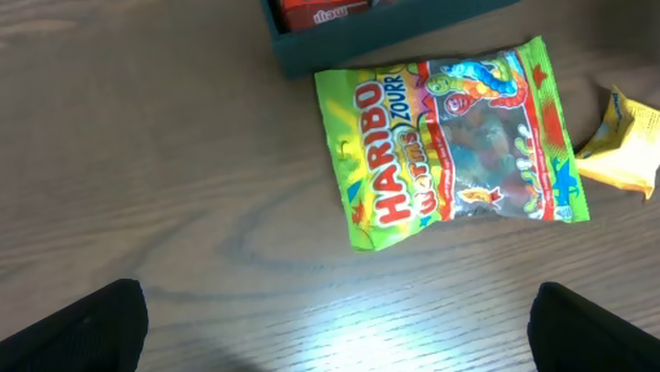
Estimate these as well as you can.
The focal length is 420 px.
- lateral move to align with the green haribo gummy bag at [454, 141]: right: 9 centimeters
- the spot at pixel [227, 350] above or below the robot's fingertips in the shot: below
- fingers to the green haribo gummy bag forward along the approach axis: 20 centimeters
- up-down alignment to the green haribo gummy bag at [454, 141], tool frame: down: 5 centimeters
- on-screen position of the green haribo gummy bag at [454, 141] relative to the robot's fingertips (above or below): above
